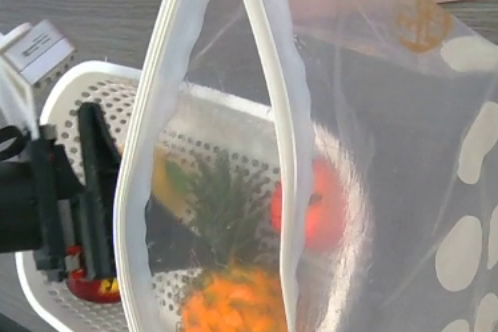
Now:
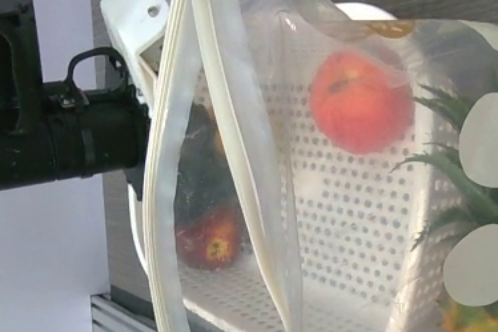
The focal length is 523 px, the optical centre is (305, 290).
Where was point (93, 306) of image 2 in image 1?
out of view
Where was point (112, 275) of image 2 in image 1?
out of view
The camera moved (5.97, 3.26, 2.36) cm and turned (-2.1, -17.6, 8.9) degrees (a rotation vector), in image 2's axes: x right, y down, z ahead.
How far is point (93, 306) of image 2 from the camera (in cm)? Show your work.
Match in image 1: out of view, so can't triangulate
Depth ~ 88.9 cm
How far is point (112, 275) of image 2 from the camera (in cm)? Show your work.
Match in image 1: out of view, so can't triangulate
Depth ~ 82.2 cm
